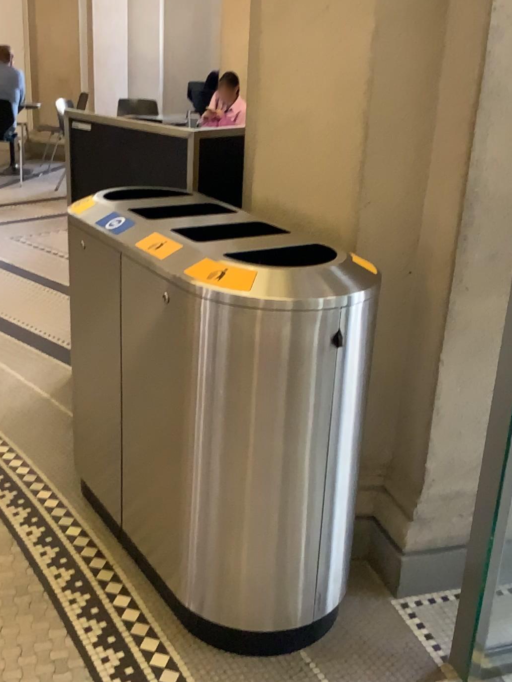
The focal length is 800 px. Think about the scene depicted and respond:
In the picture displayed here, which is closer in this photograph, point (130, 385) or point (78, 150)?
point (130, 385)

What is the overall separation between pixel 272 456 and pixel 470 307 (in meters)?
0.72

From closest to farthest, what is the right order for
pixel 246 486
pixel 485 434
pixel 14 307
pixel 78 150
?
1. pixel 246 486
2. pixel 485 434
3. pixel 78 150
4. pixel 14 307

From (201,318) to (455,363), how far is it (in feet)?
2.64

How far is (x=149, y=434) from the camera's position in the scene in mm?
2120

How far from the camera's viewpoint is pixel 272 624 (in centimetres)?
205

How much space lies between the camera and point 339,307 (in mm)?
1775

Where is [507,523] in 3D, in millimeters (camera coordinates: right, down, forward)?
(746, 542, 2388)

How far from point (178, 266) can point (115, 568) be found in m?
1.01

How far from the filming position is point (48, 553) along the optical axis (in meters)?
2.42

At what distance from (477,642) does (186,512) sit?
0.81m

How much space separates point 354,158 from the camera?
217 cm

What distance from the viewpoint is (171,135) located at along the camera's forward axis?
2.88 metres

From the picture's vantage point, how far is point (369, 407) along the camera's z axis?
245 centimetres

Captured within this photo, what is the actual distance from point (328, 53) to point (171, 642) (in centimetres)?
164

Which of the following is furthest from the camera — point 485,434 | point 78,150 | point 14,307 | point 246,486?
point 14,307

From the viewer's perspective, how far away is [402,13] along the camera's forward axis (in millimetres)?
2004

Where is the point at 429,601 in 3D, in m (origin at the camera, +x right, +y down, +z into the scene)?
(0.49, 0.75, 2.31)

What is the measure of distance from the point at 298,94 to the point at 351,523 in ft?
4.25

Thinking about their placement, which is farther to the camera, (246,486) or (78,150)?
(78,150)

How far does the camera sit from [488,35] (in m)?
1.89

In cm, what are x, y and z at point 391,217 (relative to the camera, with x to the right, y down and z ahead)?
(38, -34, 220)
